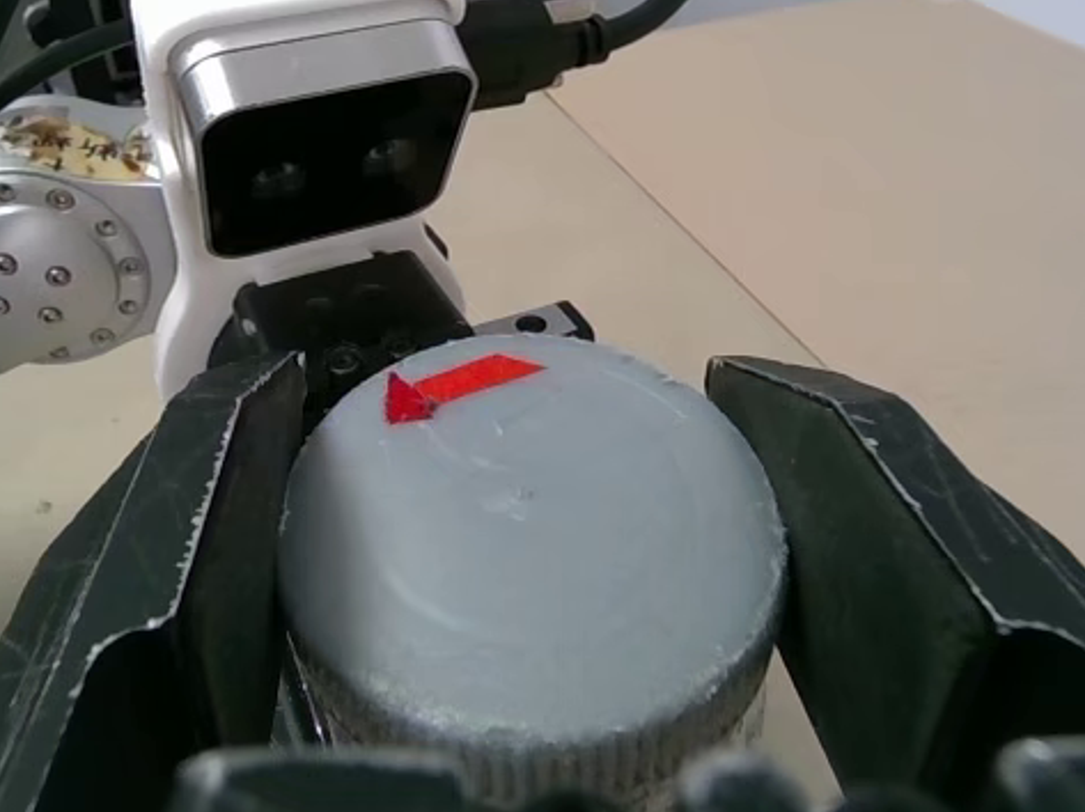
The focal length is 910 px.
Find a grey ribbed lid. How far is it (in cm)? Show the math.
Pixel: (531, 576)
Opposite edges: (282, 532), (776, 608)
Size in pixels = sqrt((776 - 282)^2 + (608 - 532)^2) = 500 px
True size ≈ 4.5 cm
Distance from the camera = focal length * true size / size in pixels = 910 * 4.5 / 500 = 8.2 cm
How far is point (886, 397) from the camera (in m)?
0.08
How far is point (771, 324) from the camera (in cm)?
42.3
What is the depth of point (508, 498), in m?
0.08
